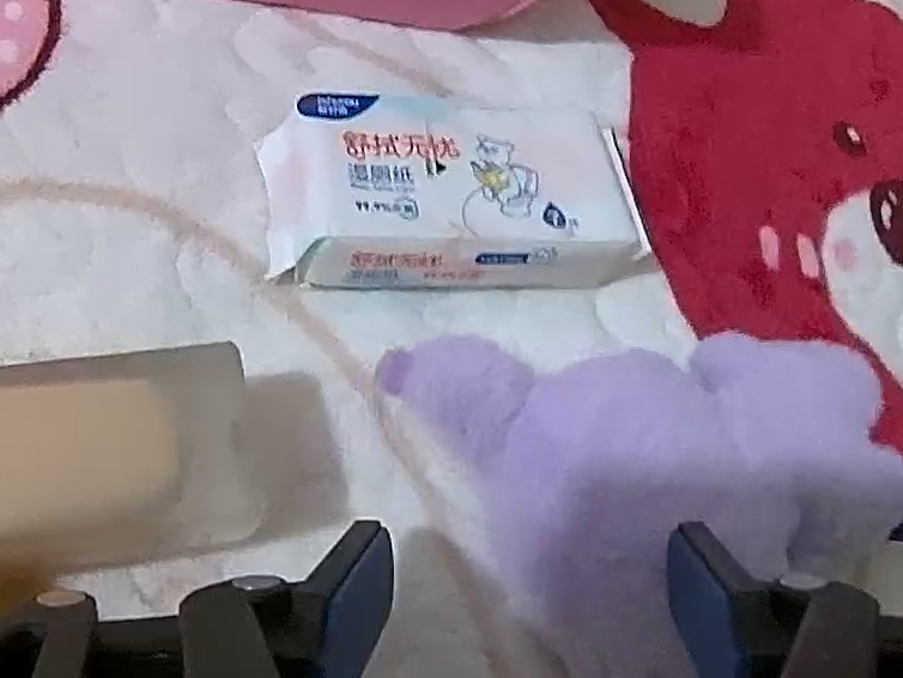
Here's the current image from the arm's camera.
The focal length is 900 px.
Input: right or left: where does the wipes pack have to go to get to the purple plush toy?
Output: right
Input: Is the wipes pack a place that the foundation bottle reaches by moving closer to the camera or farther from the camera?
Output: farther
Input: To bring the wipes pack over to the purple plush toy, does the robot need to move it down or up in the image?
Output: down
